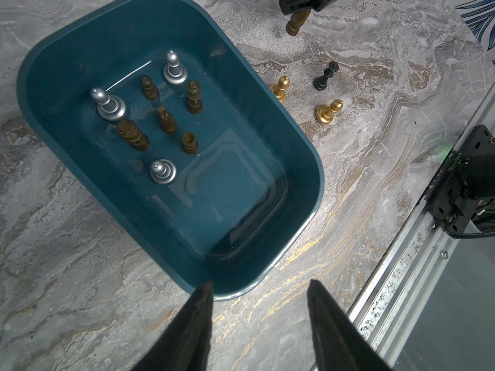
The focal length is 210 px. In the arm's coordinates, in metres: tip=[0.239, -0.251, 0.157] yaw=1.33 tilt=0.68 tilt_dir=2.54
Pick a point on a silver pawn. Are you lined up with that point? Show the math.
Silver pawn: at (110, 104)
Going straight down, the gripper lands at: (227, 245)
Error right in the picture ≈ -0.118 m
Error up in the picture ≈ 0.131 m
Picture right, in the arm's axes = (cos(yaw), sin(yaw)) = (cos(1.33), sin(1.33)) = (0.238, 0.971)
Picture up, in the arm's axes = (-sin(yaw), cos(yaw)) = (-0.971, 0.238)
Move = error right * picture right + error up * picture up = -0.118 * (0.238, 0.971) + 0.131 * (-0.971, 0.238) = (-0.155, -0.083) m
Target = tip + move = (0.239, -0.251) + (-0.155, -0.083) = (0.084, -0.334) m
Distance to move = sqrt((-0.155)^2 + (-0.083)^2) = 0.176 m
Lined up (within 0.02 m)? 0.176 >= 0.02, so no
